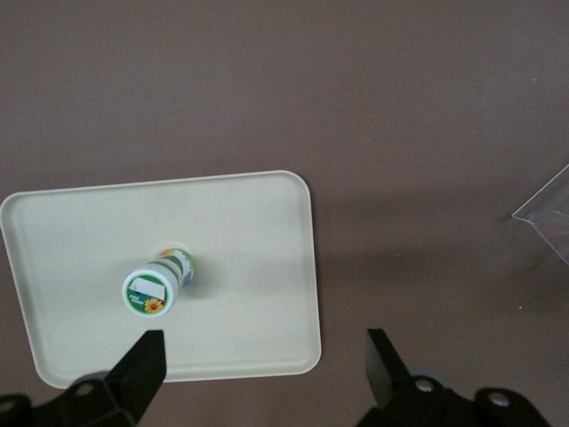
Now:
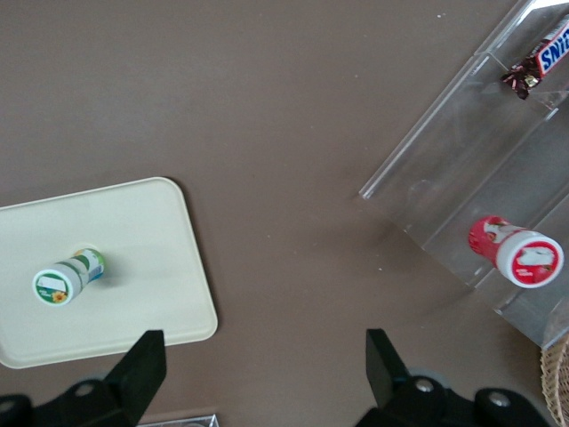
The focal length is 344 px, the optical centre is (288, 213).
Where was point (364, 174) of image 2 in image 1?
[521, 194]
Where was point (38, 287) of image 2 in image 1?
[129, 291]
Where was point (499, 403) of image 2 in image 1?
on the gripper
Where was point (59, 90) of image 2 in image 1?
[181, 55]
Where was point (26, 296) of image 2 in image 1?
[87, 300]
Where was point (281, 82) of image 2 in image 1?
[447, 77]
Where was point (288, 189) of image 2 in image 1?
[432, 202]
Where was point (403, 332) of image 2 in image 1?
[534, 385]
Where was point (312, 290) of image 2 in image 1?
[437, 324]
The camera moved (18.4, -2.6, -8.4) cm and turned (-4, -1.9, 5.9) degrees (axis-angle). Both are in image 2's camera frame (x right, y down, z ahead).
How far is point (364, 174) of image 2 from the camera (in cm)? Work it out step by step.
In image 1: (521, 194)
Lens distortion: small
Corrected for the turn = (521, 194) rotated by (4, 1.9, -5.9) degrees = (536, 144)
Parallax in x = 536 - 364 = 172 px
Pixels from centre = 536 - 288 = 248 px
Depth = (focal length * move right - pixels from centre * move ahead) / parallax = (344 * 18.4 - 248 * (-8.4)) / 172 = (6329.6 - (-2083.2)) / 172 = 8412.8 / 172 = 48.9 cm
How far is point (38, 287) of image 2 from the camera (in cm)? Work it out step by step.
In image 1: (129, 291)
Lens distortion: small
Corrected for the turn = (129, 291) rotated by (4, 1.9, -5.9) degrees = (152, 280)
Parallax in x = 152 - 38 = 114 px
Pixels from centre = 152 - 288 = -136 px
Depth = (focal length * move right - pixels from centre * move ahead) / parallax = (344 * 18.4 - (-136) * (-8.4)) / 114 = (6329.6 - 1142.4) / 114 = 5187.2 / 114 = 45.5 cm
